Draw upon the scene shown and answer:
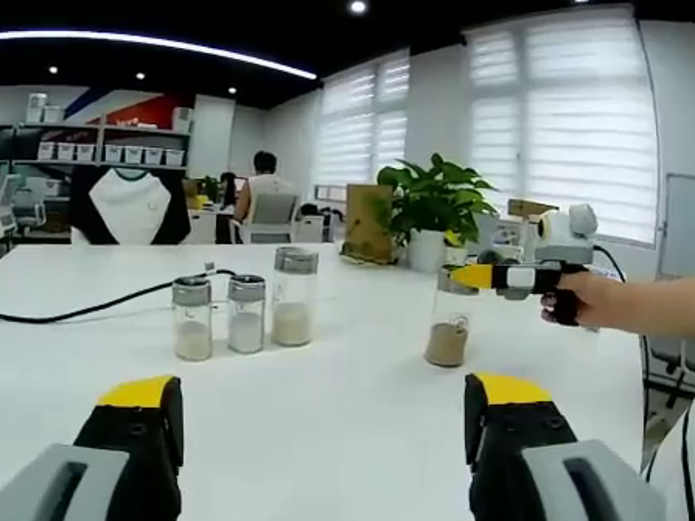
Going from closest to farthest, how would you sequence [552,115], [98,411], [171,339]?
1. [98,411]
2. [171,339]
3. [552,115]

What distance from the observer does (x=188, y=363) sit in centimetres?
31.8

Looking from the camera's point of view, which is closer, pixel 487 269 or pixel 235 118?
pixel 487 269

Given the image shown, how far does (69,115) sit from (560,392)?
231.43 inches

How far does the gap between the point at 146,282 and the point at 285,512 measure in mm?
546

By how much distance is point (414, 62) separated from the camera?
2870mm

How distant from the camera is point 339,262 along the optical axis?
1014 mm

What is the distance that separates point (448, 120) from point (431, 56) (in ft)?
2.464

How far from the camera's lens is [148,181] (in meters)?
1.005

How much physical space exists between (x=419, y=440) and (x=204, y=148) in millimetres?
5281

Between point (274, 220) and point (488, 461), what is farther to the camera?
point (274, 220)

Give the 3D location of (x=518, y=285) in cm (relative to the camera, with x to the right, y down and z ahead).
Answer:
(18.5, 3.0, 31.9)

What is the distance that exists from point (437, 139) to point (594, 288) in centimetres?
280.4

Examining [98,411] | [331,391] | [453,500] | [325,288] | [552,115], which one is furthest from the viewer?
[552,115]

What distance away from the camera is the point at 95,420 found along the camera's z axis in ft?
0.220

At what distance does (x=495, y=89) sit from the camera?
227.4 cm

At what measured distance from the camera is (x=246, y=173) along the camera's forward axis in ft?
17.428

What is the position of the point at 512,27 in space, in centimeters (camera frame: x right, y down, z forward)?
(147.1, -194.9, 200.8)

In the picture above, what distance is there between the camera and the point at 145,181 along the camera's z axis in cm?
99.7

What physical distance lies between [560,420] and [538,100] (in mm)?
2719

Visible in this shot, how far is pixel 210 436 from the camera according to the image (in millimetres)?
217

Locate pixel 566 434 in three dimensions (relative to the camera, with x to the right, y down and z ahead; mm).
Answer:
(61, 49, 66)

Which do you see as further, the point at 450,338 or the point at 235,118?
the point at 235,118
